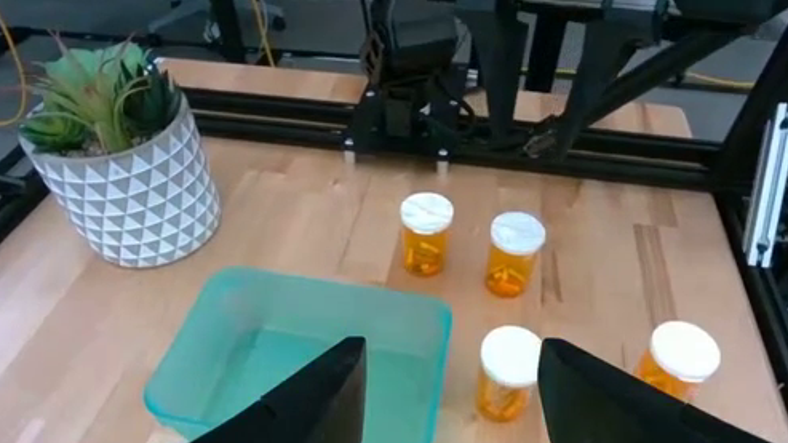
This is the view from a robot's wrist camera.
the small bottle near (x=517, y=229) ↔ the white cap near (x=683, y=346) distance: 15.3 centimeters
gripper opening for the small bottle near (x=517, y=229): 3.8 centimeters
longest side of the small bottle near (x=517, y=229): 7.5 centimeters
nearest to cam (the white cap near (x=683, y=346)|the small bottle near (x=517, y=229)): The white cap
